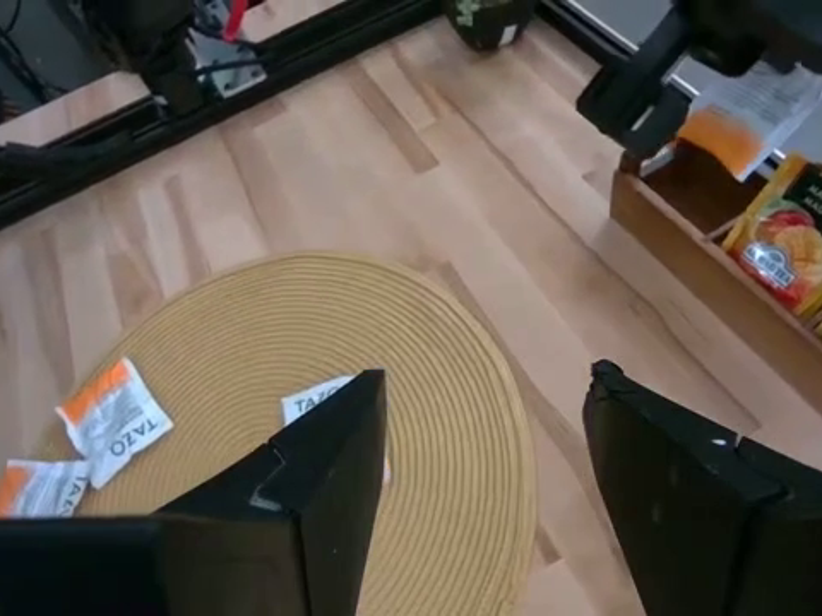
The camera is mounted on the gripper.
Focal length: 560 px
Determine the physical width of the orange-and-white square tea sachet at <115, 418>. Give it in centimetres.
6.5 cm
